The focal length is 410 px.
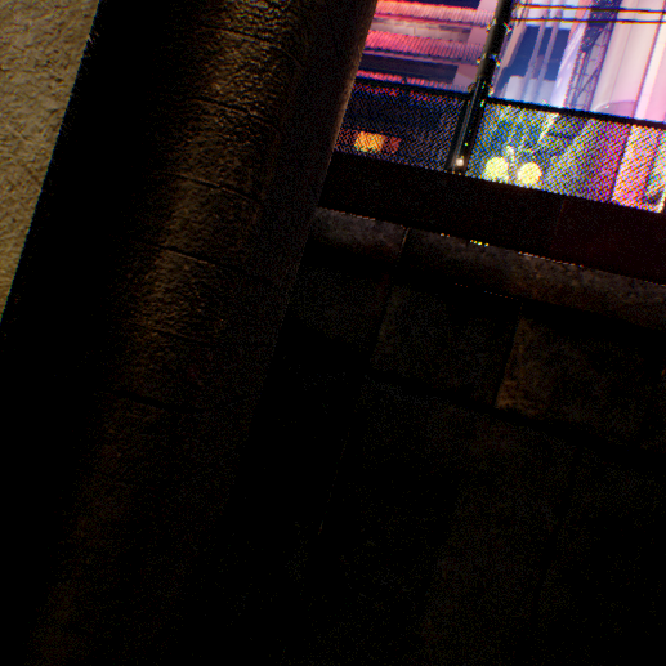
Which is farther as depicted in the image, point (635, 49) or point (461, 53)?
point (461, 53)

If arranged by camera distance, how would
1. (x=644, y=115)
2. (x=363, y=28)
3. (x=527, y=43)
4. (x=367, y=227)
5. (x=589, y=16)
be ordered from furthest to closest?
(x=527, y=43)
(x=589, y=16)
(x=644, y=115)
(x=367, y=227)
(x=363, y=28)

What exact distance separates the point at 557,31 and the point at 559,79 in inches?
205

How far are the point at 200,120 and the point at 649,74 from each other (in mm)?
17338

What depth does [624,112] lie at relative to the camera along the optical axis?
14.0 meters

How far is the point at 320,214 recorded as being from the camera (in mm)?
4144

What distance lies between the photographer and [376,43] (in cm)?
1691

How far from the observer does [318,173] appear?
3056mm

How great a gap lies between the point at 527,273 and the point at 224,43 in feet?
10.1

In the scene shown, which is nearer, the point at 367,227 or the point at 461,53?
the point at 367,227

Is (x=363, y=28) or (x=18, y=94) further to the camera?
(x=363, y=28)

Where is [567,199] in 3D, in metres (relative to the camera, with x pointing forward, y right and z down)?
(4.18, 2.28, -1.33)

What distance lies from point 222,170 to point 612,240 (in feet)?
12.5

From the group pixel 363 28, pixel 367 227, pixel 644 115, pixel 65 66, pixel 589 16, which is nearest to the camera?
pixel 65 66

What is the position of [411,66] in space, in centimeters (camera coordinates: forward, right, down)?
(1676, 316, -1101)

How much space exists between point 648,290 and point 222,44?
3824 millimetres

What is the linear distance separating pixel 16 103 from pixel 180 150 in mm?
756

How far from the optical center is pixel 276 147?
7.21ft

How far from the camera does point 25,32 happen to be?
70.7 inches

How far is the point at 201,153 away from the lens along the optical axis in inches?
81.3

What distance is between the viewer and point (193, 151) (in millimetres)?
2068

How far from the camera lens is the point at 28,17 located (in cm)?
180

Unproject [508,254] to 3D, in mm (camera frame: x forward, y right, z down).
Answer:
(3882, 1584, -737)
